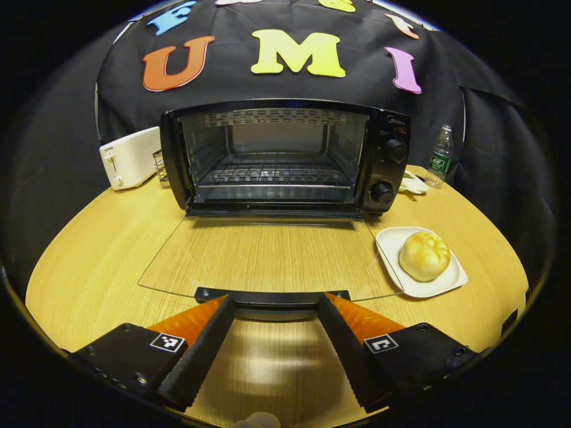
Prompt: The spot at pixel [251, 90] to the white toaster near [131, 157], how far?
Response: 404 mm.

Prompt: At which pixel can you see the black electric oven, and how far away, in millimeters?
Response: [283, 155], 397 mm

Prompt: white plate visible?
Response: Yep.

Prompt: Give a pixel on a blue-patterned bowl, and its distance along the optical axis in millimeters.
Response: The camera can't see the blue-patterned bowl from here.

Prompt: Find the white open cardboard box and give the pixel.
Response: I can't see the white open cardboard box here.

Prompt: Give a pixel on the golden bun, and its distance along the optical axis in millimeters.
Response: [425, 256], 159 mm

